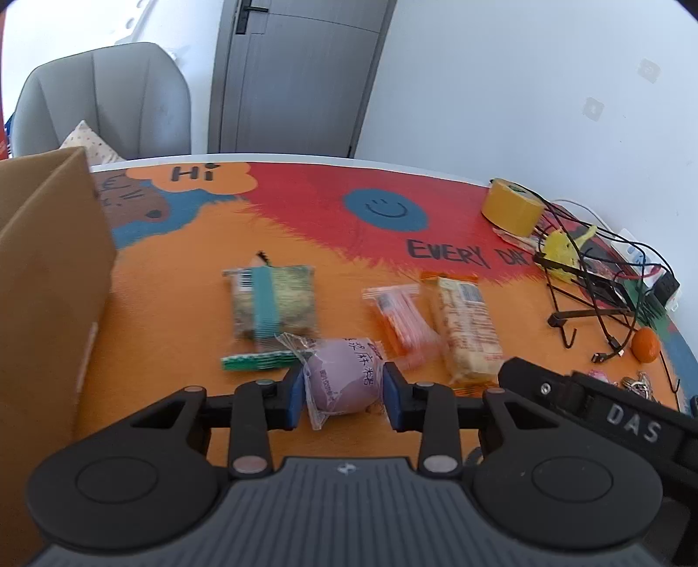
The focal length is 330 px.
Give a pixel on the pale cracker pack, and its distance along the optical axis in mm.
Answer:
(468, 332), 195 mm

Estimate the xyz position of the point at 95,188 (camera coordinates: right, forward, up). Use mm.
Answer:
(-137, 132, 57)

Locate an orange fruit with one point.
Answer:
(647,345)

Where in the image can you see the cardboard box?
[48,279]

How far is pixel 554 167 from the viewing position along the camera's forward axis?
2.194 ft

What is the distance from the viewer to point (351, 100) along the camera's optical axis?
163.5 cm

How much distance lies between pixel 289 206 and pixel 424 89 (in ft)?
3.98

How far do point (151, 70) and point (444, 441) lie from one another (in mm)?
905

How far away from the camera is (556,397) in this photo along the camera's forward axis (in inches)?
4.30

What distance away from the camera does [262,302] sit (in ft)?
0.59

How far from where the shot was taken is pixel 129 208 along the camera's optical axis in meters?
0.25

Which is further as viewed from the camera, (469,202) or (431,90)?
(431,90)

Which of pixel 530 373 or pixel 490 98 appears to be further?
pixel 490 98

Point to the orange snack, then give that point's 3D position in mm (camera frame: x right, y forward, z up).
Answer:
(404,325), at (35, 192, -20)

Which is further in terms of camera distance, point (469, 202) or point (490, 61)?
point (490, 61)

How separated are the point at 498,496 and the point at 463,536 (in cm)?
1.2

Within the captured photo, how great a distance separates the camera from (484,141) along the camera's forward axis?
0.90m

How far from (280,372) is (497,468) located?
13.7cm

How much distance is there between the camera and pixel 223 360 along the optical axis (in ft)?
0.53

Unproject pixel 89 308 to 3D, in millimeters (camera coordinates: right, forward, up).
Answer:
(-133, 130, -8)

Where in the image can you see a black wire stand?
(585, 297)

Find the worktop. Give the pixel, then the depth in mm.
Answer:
(175, 305), 190 mm

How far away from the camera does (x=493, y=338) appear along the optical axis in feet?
0.65
